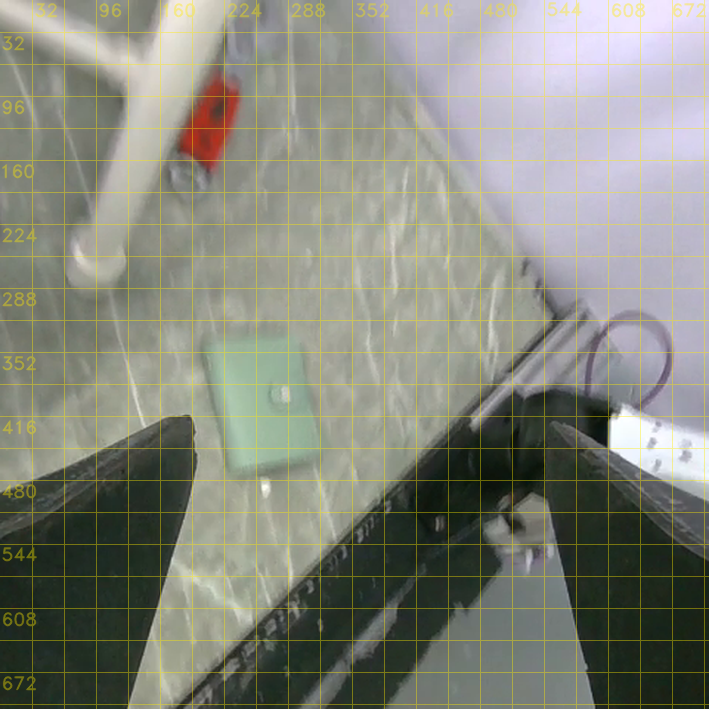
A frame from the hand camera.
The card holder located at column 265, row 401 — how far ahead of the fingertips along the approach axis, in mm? 224 mm.
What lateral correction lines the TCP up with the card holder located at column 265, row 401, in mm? Left by 103 mm.
